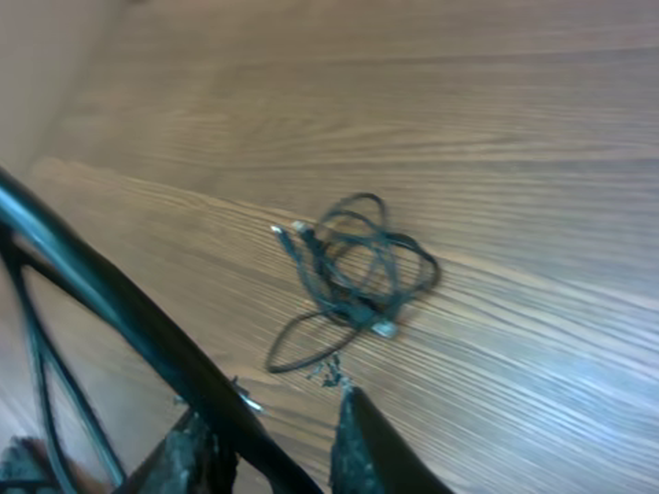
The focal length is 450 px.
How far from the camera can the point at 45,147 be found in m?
0.821

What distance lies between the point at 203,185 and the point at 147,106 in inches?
9.87

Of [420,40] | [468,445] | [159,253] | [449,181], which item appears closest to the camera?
[468,445]

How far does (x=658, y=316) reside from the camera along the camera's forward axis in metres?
0.315

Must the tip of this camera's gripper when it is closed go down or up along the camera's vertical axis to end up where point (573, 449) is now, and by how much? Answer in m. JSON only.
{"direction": "down", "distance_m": 0.099}

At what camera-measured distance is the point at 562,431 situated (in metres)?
0.311

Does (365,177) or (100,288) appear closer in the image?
(100,288)

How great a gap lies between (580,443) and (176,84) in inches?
27.30

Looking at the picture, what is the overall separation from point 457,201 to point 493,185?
0.032 m

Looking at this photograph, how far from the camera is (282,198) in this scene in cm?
50.2

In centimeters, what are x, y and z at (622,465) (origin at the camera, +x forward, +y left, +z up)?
(29.1, -18.1, -13.6)

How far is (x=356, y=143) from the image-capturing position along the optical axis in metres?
0.487

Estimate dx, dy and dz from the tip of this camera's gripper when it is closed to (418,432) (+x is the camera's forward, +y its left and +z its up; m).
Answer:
(0.252, -0.075, -0.108)

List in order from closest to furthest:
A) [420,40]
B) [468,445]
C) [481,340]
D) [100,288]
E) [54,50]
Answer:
[100,288], [468,445], [481,340], [420,40], [54,50]

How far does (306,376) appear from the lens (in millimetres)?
404

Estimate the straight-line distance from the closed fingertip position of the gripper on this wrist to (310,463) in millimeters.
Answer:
313

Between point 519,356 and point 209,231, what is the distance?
35.9 cm

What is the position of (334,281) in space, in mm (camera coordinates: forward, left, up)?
(428, -4, -33)

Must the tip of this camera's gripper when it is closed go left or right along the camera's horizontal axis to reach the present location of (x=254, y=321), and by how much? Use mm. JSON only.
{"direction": "left", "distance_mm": 69}

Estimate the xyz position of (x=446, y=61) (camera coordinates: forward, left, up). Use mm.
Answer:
(479, -123, 196)

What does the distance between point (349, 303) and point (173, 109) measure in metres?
0.455

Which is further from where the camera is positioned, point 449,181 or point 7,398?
point 7,398

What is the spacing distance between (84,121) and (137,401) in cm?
57.2

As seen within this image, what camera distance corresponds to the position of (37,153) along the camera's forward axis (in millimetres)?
824

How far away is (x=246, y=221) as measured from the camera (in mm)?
511

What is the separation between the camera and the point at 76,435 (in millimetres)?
494

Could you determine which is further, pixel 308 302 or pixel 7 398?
pixel 7 398
